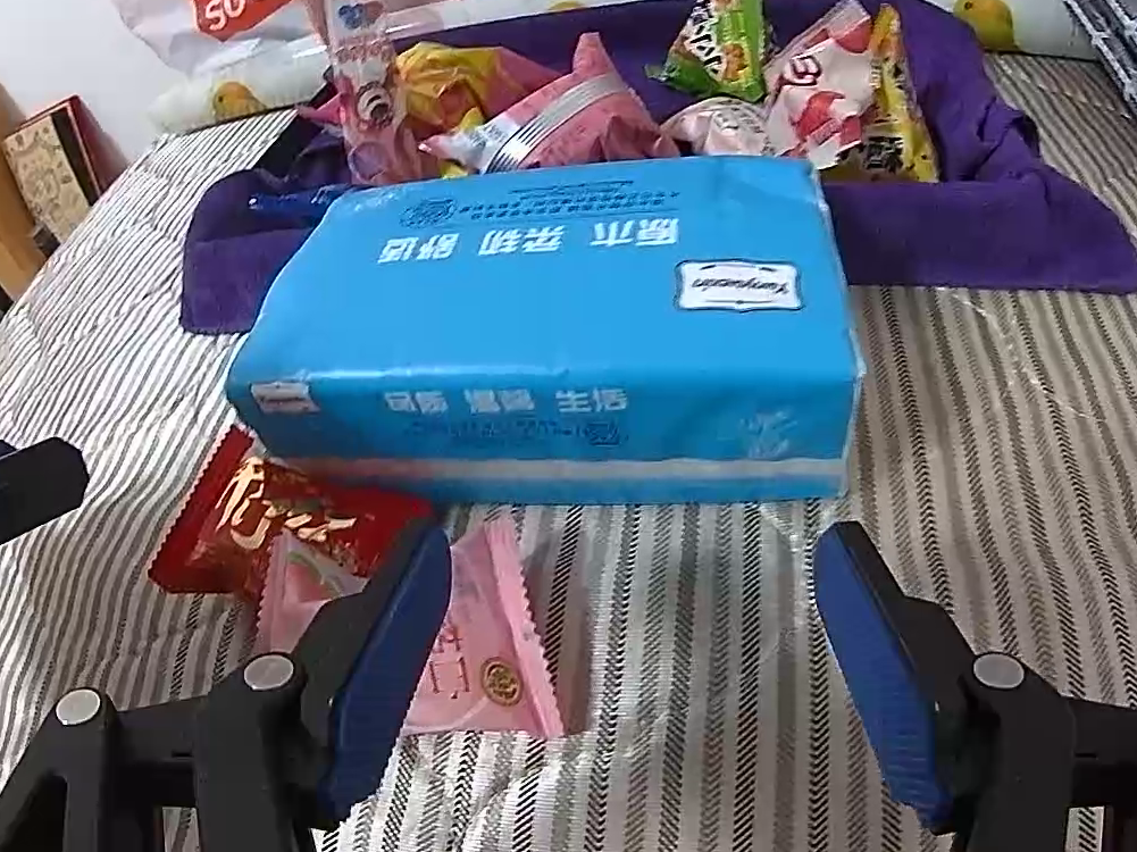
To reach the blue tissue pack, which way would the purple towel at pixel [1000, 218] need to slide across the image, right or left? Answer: Left
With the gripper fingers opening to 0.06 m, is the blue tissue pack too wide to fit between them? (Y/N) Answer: Y
